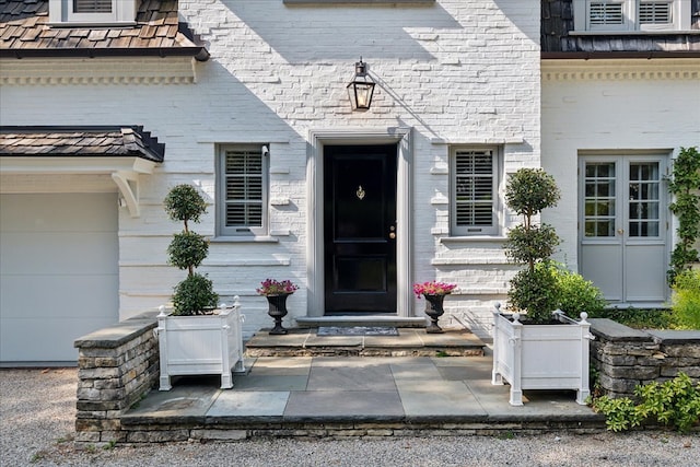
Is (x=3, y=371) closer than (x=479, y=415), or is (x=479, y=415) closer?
(x=479, y=415)

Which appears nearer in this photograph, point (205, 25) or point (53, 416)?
point (53, 416)

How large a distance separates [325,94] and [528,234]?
128 inches

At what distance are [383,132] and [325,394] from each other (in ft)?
11.1

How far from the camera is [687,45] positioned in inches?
273

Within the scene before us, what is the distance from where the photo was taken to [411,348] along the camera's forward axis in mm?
5805

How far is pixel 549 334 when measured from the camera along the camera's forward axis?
4.39 meters

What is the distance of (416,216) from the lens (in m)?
6.57

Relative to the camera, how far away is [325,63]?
6.53 meters

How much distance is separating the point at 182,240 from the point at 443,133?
351 cm

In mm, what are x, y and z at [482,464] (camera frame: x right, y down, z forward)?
(966, 1678, 3740)

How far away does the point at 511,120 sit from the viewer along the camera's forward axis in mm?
6566

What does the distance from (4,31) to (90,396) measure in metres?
5.06

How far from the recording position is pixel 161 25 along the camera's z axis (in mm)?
6598

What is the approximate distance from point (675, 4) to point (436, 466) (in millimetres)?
7082

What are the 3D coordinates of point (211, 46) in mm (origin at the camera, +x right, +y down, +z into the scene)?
(-1751, -2367, 6512)

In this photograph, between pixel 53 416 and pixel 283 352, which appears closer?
pixel 53 416

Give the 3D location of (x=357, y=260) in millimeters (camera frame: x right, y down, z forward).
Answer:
(94, 360, 6777)

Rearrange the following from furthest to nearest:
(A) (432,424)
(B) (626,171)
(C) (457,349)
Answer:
(B) (626,171) > (C) (457,349) > (A) (432,424)

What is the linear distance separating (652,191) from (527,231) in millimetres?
3721

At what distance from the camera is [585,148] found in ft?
23.1

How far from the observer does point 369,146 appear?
676cm

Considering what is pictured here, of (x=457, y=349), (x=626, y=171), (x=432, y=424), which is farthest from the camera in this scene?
(x=626, y=171)
